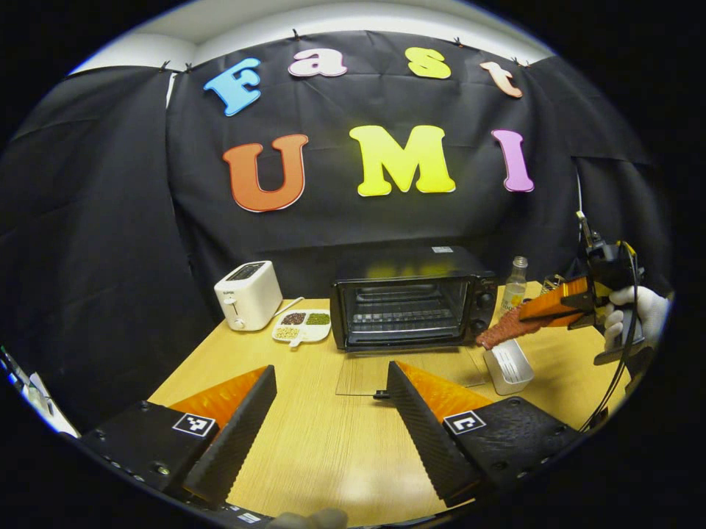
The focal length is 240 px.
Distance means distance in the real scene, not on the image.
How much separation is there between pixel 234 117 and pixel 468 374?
1.08m

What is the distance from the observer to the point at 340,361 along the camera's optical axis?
457mm

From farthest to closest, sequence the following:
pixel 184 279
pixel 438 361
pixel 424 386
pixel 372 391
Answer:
pixel 184 279 > pixel 438 361 > pixel 372 391 > pixel 424 386

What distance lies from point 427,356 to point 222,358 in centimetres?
46.6

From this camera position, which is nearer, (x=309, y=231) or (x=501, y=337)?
(x=501, y=337)

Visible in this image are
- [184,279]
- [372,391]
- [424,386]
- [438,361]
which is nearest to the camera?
[424,386]

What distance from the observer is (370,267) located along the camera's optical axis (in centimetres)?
47.8

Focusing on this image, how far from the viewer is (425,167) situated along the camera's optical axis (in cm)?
69.9

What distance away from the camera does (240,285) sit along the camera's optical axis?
51.3 cm

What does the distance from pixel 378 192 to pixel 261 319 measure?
0.56 metres

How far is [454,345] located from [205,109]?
115.6cm

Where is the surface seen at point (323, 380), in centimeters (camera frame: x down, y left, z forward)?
(25.5, 5.2, 40.3)

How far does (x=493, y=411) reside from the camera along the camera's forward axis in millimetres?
65

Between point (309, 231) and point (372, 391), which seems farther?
point (309, 231)

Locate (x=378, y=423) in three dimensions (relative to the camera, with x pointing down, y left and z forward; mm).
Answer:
(288, -48, 293)

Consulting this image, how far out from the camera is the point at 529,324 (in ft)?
0.81

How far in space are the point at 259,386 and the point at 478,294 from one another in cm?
41.0

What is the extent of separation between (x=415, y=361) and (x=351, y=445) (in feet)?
0.77

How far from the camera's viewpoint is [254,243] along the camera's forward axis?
0.74 m

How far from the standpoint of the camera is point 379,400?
13.53 inches

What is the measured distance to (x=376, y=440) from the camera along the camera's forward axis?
0.849 feet

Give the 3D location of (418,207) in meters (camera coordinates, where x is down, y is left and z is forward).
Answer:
(-0.210, -0.215, 0.727)

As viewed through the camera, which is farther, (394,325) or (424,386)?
(394,325)
